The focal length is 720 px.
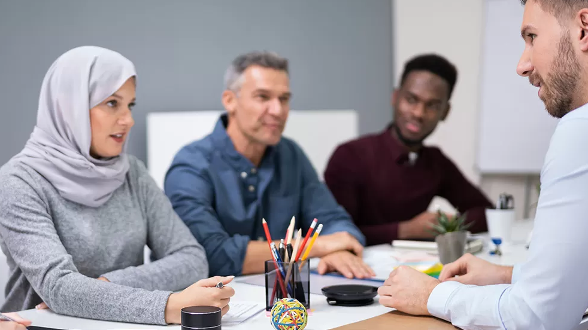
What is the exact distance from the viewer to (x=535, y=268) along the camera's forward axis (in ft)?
4.06

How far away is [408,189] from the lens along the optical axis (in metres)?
3.43

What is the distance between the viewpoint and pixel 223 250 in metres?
2.16

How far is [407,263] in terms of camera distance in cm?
218

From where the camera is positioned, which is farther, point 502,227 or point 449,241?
point 502,227

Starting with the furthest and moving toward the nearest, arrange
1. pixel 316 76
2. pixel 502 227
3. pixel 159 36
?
pixel 316 76, pixel 159 36, pixel 502 227

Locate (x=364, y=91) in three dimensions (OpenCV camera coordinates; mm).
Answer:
(511, -539, 5334)

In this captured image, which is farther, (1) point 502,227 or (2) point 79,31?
(2) point 79,31

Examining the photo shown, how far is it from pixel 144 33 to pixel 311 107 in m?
1.44

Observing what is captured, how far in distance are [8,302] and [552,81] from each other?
1.41 metres

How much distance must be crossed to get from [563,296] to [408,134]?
2236 mm

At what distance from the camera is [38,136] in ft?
6.18

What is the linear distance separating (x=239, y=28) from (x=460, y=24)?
1639 millimetres

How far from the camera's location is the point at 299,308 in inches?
53.8

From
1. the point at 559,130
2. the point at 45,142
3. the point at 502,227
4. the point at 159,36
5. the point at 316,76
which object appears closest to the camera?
the point at 559,130

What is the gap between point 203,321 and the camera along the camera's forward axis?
137 cm

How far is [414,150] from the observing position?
11.3ft

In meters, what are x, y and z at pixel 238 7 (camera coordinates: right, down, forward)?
(-0.34, -0.96, 4.41)

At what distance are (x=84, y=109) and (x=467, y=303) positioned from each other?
3.63 ft

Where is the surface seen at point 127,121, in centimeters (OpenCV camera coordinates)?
(-47, -12, 199)

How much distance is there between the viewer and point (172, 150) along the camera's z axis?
3.77 m

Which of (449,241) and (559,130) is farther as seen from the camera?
(449,241)

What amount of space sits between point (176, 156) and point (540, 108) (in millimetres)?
2966
